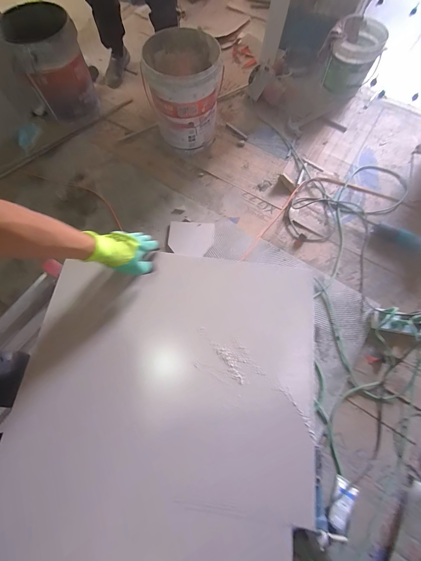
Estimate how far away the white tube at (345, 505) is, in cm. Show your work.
Opposite edges: (348, 480), (336, 533)
True size ≈ 15.9 cm
Apparent size = sqrt((348 - 336)^2 + (533 - 480)^2) = 54 px
Focal length ≈ 260 px
Depth = focal length * true size / apparent size = 260 * 15.9 / 54 = 76.6 cm
